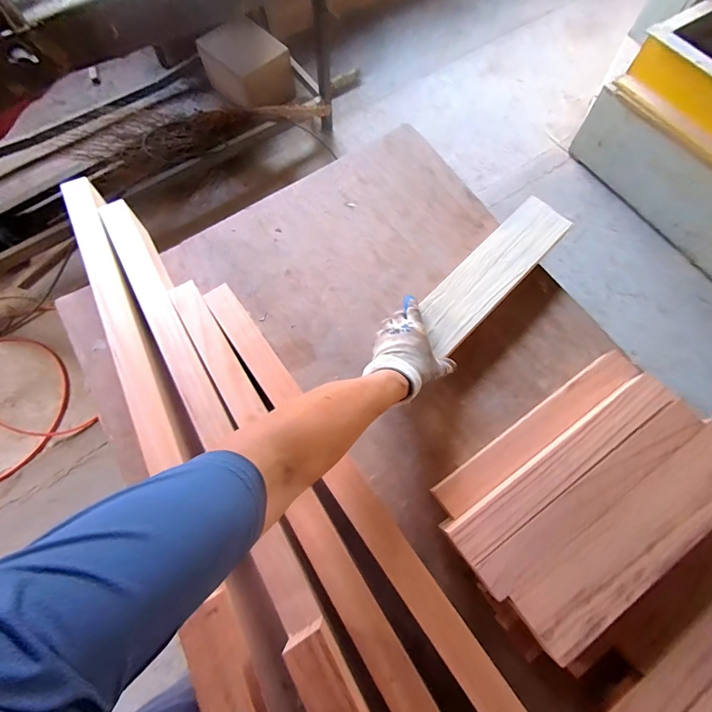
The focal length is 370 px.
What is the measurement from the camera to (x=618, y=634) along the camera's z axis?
474mm

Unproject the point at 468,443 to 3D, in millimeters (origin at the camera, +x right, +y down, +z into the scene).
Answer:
(182, 142, 597)

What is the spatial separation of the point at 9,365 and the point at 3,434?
285mm

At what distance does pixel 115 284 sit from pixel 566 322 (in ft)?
2.568

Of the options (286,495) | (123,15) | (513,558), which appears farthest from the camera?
(123,15)

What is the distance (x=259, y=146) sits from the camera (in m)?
1.675

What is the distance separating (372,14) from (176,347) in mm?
2288

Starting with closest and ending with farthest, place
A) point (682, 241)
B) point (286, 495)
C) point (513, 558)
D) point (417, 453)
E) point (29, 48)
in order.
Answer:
point (286, 495) < point (513, 558) < point (417, 453) < point (29, 48) < point (682, 241)

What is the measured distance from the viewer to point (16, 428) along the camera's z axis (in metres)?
1.434

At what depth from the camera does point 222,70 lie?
1.785 metres

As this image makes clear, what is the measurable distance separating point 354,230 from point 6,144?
2272mm

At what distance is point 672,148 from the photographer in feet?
4.412

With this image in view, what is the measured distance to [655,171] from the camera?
1419mm

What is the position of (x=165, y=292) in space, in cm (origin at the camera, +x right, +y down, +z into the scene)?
(-31.6, -10.5, 61.3)

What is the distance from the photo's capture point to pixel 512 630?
477mm

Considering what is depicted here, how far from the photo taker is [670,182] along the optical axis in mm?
1393

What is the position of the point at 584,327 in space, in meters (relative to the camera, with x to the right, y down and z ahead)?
(0.410, -0.051, 0.664)

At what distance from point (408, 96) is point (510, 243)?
161.2cm

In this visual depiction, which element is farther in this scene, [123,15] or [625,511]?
[123,15]

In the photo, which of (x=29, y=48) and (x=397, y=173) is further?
(x=29, y=48)

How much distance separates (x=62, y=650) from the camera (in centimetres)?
15.9

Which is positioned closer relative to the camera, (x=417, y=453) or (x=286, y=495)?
(x=286, y=495)

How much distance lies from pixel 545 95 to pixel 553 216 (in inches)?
59.26
